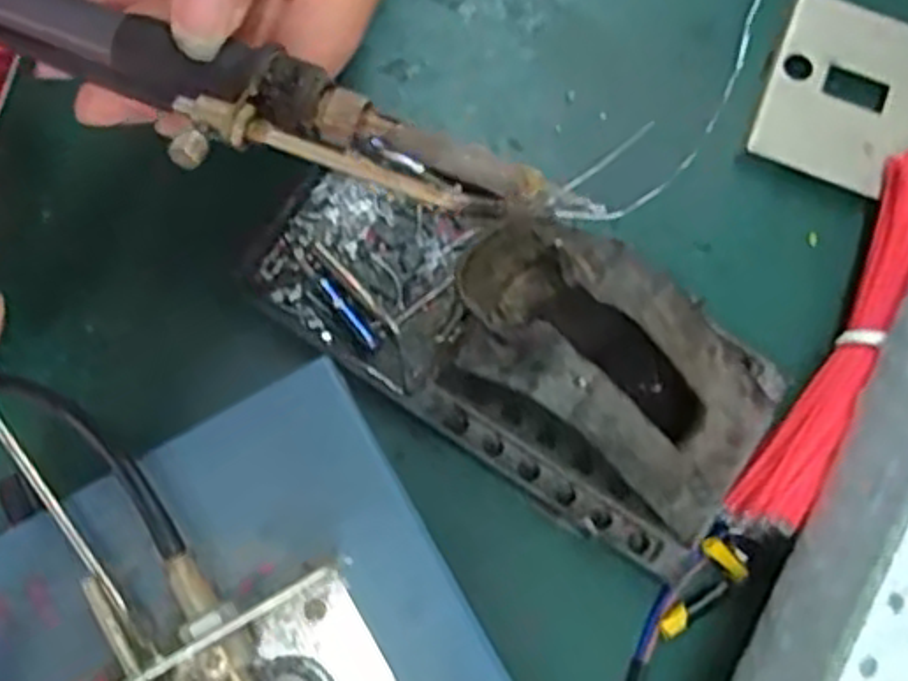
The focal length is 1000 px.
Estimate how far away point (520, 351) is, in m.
0.249
